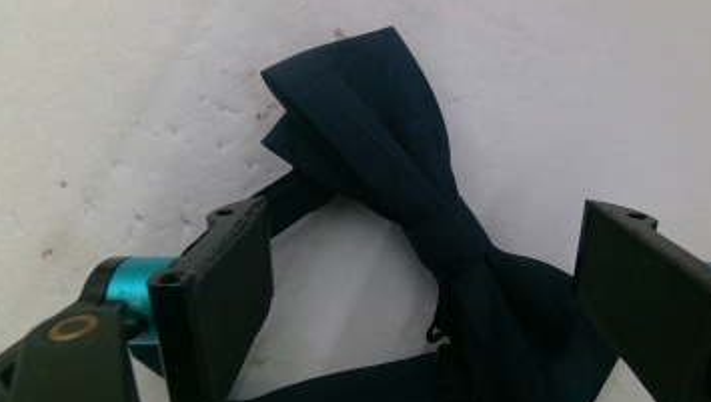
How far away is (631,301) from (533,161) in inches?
2.51

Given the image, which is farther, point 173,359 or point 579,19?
point 579,19

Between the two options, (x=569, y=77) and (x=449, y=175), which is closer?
(x=449, y=175)

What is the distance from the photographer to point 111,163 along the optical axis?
0.14 meters

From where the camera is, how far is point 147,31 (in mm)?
141

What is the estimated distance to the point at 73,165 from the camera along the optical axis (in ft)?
0.45

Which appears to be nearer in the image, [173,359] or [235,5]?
[173,359]

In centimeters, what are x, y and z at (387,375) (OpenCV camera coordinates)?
(0.8, 4.2, 10.3)

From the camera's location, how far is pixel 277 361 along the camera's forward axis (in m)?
0.13

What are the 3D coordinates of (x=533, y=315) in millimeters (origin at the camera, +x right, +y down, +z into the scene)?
(41, 26, 97)

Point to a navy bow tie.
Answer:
[427, 205]

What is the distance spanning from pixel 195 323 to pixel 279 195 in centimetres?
4.7

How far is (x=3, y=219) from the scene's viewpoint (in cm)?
13.5

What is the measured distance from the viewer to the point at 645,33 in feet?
0.44

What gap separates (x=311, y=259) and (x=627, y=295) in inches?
3.26

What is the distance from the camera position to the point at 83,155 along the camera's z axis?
0.449ft

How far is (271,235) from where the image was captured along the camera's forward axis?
0.13 metres

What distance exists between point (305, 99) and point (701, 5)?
0.458 feet
